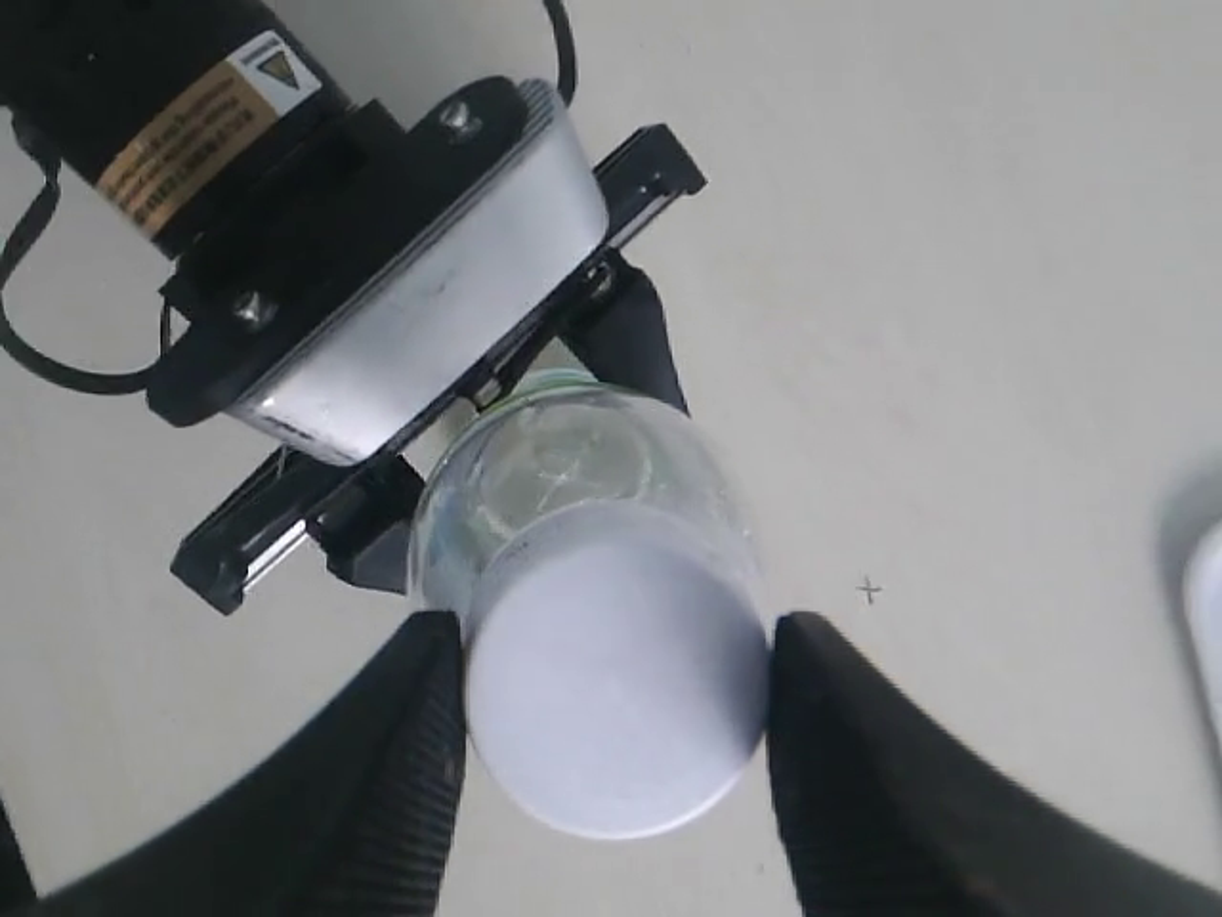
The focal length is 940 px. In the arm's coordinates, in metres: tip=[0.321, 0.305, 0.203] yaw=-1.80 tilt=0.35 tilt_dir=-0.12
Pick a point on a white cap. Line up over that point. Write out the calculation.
White cap: at (613, 686)
Going straight down, the gripper lands at: (625, 511)
Offset right in the image ≈ 0.000 m
Offset up in the image ≈ 0.006 m (measured in the arm's xy plane; from this camera angle, the point appears below the landing spot)
Image right, in the arm's axes = (cos(yaw), sin(yaw)) = (cos(-1.80), sin(-1.80)) = (-0.227, -0.974)
Image up, in the arm's axes = (-sin(yaw), cos(yaw)) = (0.974, -0.227)
Move = offset right × image right + offset up × image up = 0.000 × (-0.227, -0.974) + 0.006 × (0.974, -0.227) = (0.006, -0.001) m
New position = tip + move = (0.321, 0.305) + (0.006, -0.001) = (0.327, 0.304) m
Length of the move = √(0.006² + (-0.001)²) = 0.006 m
Already lined up (within 0.02 m)? 0.006 < 0.02, so yes
